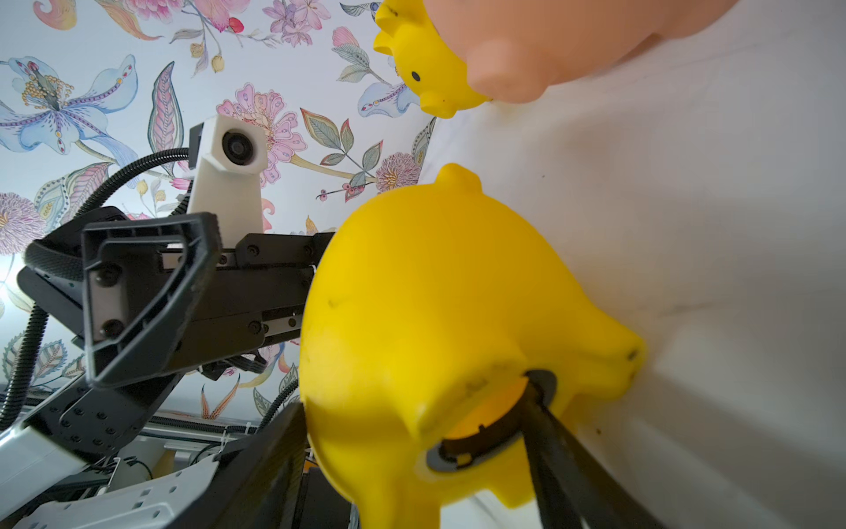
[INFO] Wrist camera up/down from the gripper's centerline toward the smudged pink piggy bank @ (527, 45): Up
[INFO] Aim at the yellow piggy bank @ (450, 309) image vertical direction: Up
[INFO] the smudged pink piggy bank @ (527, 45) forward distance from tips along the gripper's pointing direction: 5.1 centimetres
